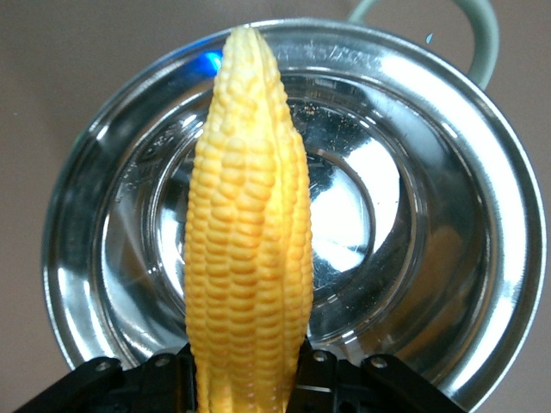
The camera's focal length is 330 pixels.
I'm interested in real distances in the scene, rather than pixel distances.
Prompt: Measure how far the spot at (x=337, y=170) and the spot at (x=538, y=200) are from each other. No need to be exact.
Response: 0.12 m

Prompt: Guess how far the spot at (x=538, y=200) is from the lens. No need to be exact.
Response: 0.15 m

Prompt: Roughly how far is the spot at (x=104, y=75) from the spot at (x=31, y=334) in the actual scene? No need to be exact.
Response: 0.24 m

